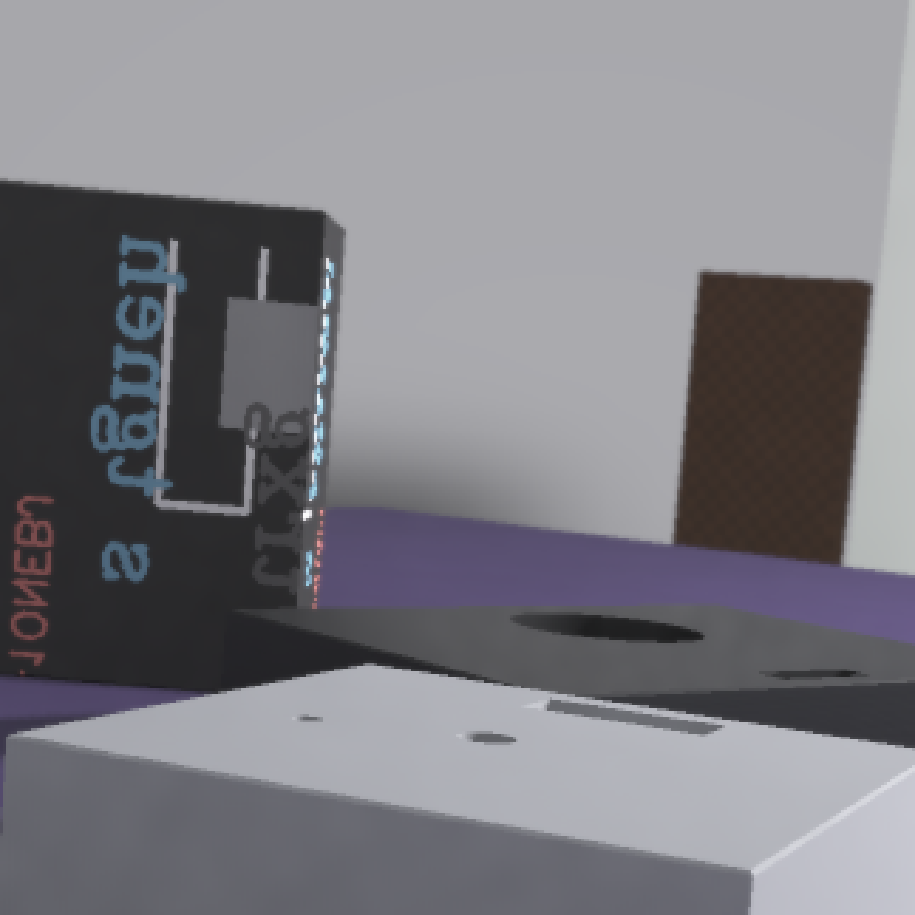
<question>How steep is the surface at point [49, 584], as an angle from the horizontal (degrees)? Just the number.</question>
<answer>90</answer>
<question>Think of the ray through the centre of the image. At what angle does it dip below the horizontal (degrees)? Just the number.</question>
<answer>2</answer>
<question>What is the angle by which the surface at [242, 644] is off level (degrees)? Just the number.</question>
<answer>90</answer>
